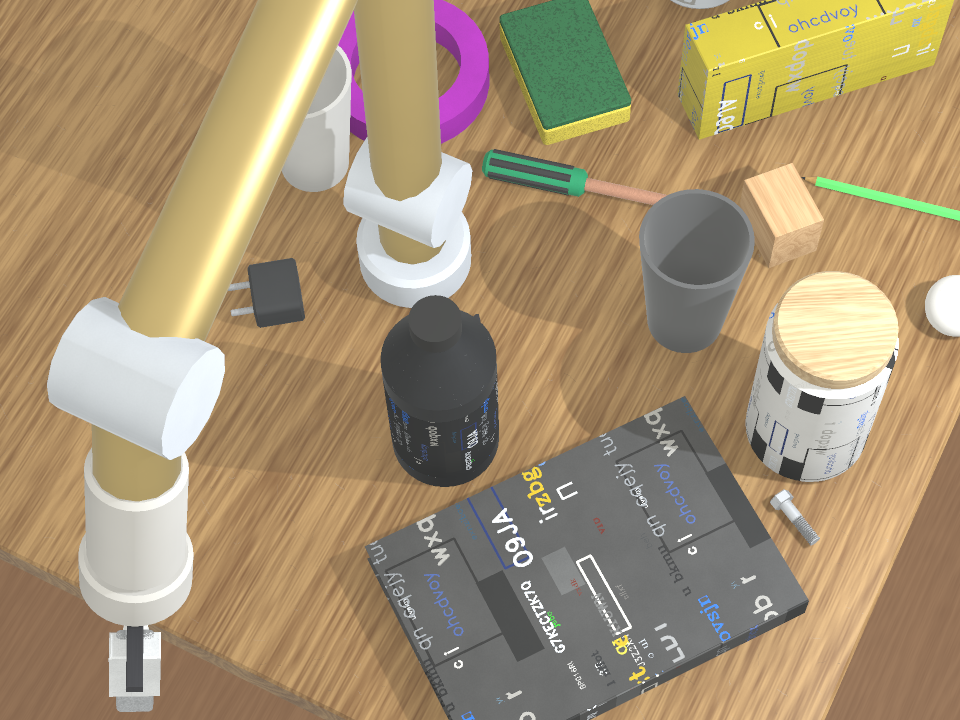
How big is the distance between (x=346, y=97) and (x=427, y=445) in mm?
236

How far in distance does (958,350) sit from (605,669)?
1.059ft

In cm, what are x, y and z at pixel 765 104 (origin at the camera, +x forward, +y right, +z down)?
(137.8, 19.4, -17.4)

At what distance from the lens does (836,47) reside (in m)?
1.344

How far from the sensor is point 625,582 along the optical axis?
122.5 centimetres

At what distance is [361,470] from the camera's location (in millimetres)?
1285

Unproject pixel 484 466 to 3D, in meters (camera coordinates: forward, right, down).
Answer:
(1.277, 0.003, 0.067)

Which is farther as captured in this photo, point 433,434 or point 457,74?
point 457,74

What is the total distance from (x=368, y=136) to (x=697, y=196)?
20.7cm

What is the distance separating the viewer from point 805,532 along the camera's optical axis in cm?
125.1

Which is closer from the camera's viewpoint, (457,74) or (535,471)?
(535,471)

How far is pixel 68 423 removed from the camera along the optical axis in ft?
4.279

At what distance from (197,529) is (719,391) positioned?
1.128 feet

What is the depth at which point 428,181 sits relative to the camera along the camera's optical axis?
1.230 metres

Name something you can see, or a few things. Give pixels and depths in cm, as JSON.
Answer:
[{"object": "box", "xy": [800, 55], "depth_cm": 133.7}, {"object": "block", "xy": [781, 215], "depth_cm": 131.3}]

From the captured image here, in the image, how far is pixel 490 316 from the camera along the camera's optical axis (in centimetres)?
133.2

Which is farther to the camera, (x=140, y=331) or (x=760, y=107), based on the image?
(x=760, y=107)

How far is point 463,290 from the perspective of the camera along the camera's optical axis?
4.400ft
